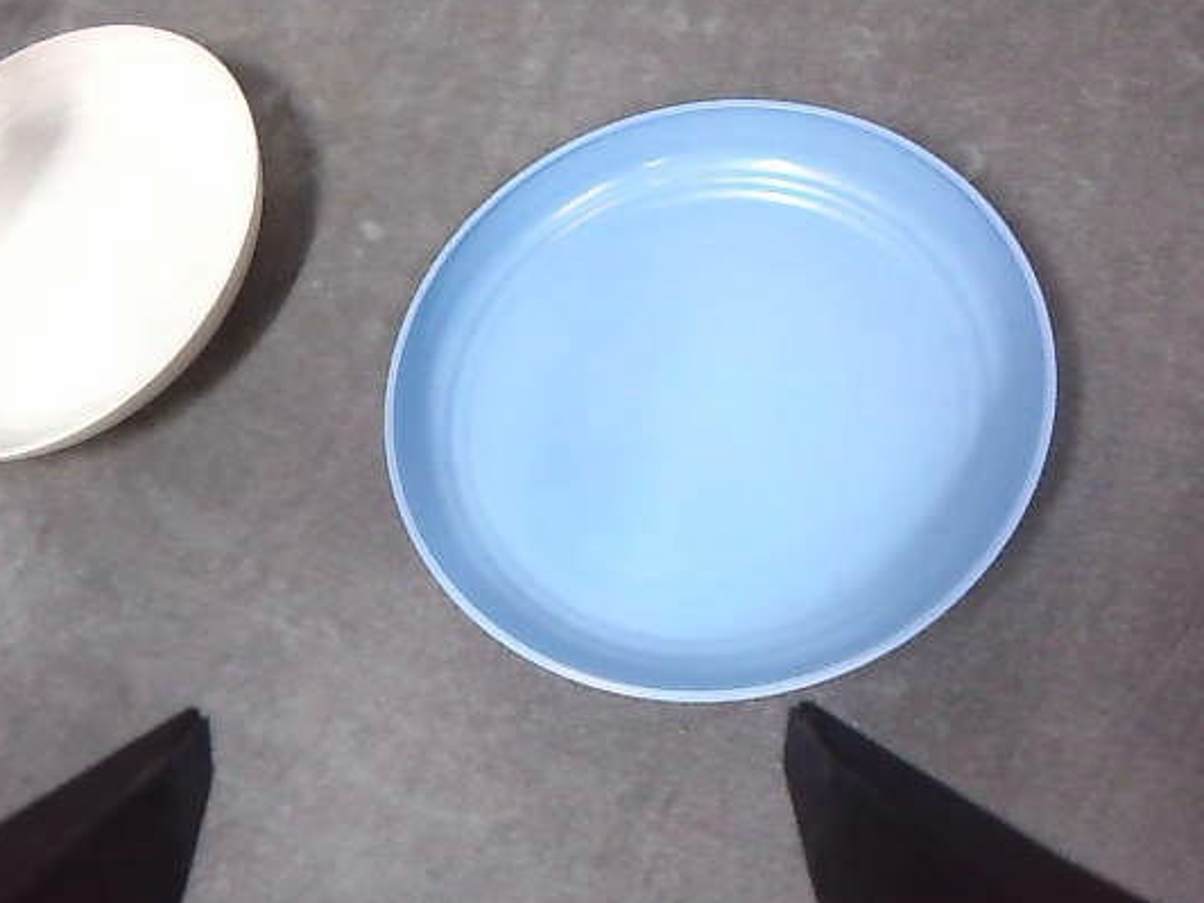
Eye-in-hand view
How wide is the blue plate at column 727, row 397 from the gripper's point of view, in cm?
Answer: 19.7 cm.
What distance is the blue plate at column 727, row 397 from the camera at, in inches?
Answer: 12.9 in.
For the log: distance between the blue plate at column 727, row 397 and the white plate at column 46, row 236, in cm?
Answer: 29.7 cm.
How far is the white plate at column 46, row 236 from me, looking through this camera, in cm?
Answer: 43.5 cm.
